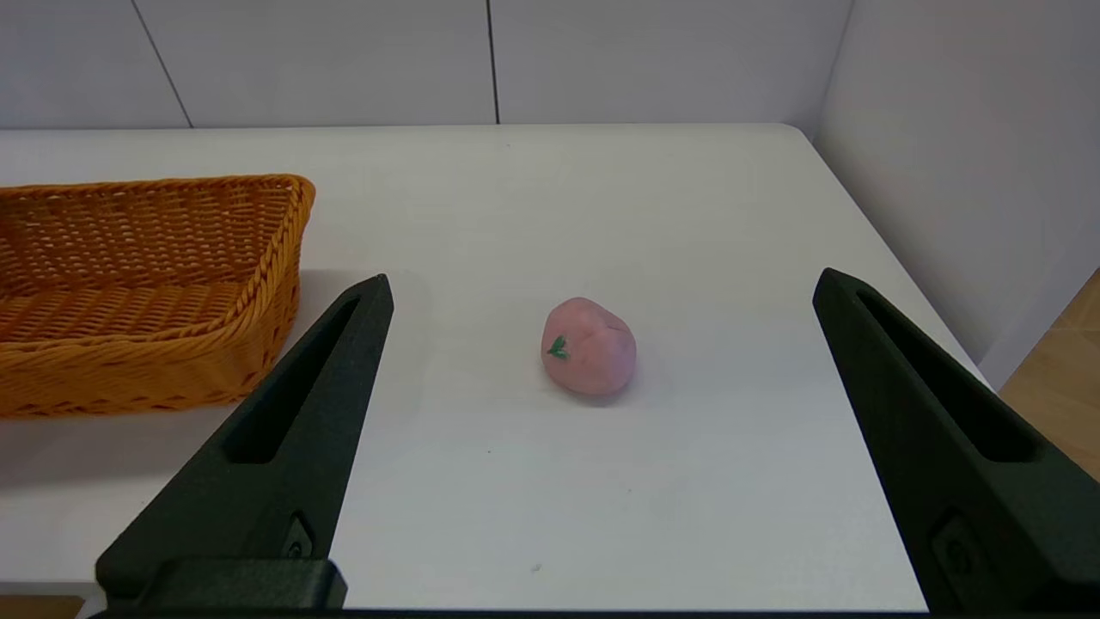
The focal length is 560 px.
the peach width (real)	5.9 centimeters.
further back: the basket or the peach	The basket.
